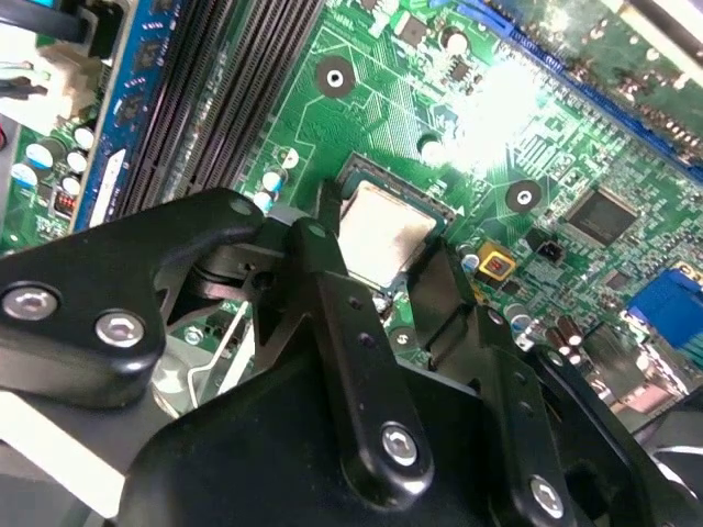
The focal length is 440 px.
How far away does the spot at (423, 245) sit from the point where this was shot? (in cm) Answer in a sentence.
Measured from the camera, the spot at (423, 245) is 15.2 cm away.
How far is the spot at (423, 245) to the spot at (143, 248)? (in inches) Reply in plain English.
Straight-line distance, the spot at (423, 245) to the spot at (143, 248): 3.8 in.
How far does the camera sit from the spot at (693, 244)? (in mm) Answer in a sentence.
The camera is separated from the spot at (693, 244) by 160 mm.
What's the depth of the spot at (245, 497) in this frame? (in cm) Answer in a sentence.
The spot at (245, 497) is at a depth of 5.3 cm.
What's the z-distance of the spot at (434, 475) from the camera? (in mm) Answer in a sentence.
The estimated depth of the spot at (434, 475) from the camera is 69 mm.
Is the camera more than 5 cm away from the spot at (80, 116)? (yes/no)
yes
